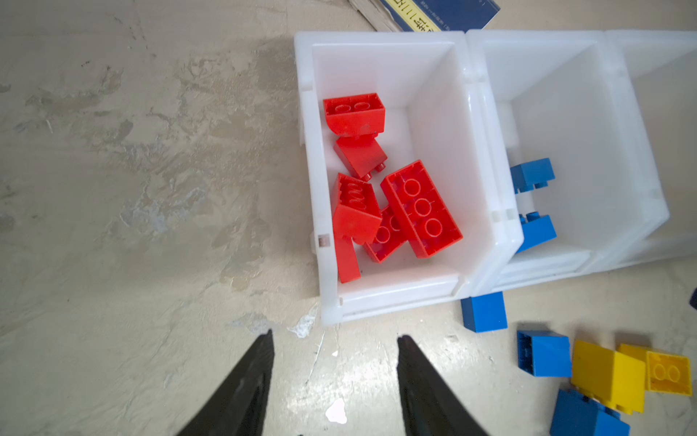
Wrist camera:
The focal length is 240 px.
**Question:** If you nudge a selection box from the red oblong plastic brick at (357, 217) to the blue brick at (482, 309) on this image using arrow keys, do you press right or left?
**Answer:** right

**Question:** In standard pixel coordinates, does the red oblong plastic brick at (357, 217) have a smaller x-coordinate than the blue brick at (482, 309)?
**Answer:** yes

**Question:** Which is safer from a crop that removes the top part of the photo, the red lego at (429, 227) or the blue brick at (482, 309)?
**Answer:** the blue brick

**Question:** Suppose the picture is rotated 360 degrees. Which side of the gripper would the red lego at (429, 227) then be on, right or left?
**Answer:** right

